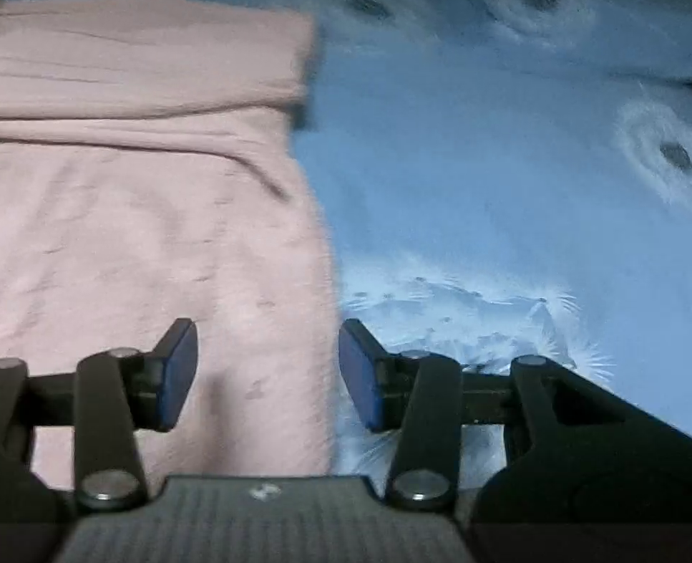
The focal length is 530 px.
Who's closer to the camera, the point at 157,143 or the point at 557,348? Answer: Should be the point at 557,348.
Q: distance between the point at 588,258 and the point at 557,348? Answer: They're about 8.1 cm apart.
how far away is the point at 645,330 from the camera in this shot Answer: I'd estimate 24.1 cm.
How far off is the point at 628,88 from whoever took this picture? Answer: The camera is 41.6 cm from the point at 628,88.
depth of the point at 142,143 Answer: Roughly 26.7 cm from the viewpoint.
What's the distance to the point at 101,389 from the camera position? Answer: Around 8.2 cm.
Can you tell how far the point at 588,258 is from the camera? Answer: Looks like 27.0 cm.
